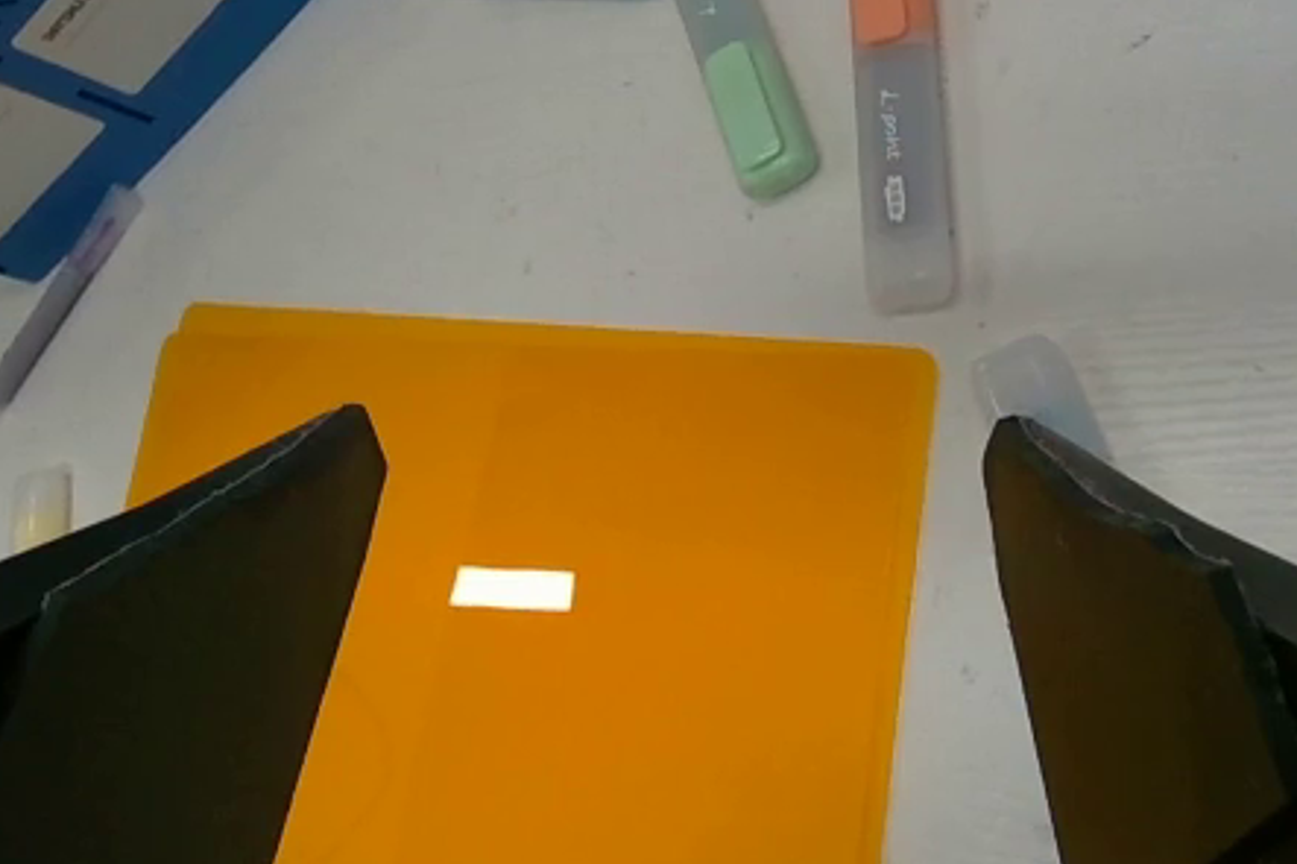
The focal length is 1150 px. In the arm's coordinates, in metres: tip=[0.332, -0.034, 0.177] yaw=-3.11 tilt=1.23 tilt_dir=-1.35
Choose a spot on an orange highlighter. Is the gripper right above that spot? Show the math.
Orange highlighter: at (897, 106)
Spot straight below the gripper: (1004, 549)
Gap right in the picture ≈ -0.019 m
Gap up in the picture ≈ 0.119 m
Picture right, in the arm's axes = (cos(yaw), sin(yaw)) = (cos(-3.11), sin(-3.11)) = (-1.000, -0.032)
Picture up, in the arm's axes = (-sin(yaw), cos(yaw)) = (0.032, -1.000)
Move = gap right × picture right + gap up × picture up = -0.019 × (-1.000, -0.032) + 0.119 × (0.032, -1.000) = (0.023, -0.118) m
Goal = tip + move = (0.332, -0.034) + (0.023, -0.118) = (0.355, -0.152) m
Length of the move = √(0.023² + (-0.118)²) = 0.120 m
Lined up (within 0.02 m)? 0.120 ≥ 0.02, so no
